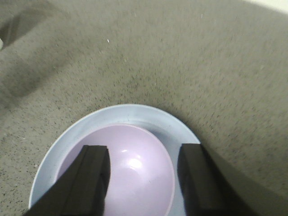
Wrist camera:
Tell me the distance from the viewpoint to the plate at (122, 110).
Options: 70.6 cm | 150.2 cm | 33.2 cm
33.2 cm
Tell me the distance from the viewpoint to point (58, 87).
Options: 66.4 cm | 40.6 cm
40.6 cm
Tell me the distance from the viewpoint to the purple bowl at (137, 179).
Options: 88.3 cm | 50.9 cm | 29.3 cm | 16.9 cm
29.3 cm
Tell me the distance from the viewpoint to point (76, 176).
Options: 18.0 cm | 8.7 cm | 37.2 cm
8.7 cm
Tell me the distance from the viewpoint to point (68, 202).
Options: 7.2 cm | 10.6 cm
7.2 cm
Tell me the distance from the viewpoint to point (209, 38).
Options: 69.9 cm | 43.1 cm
43.1 cm
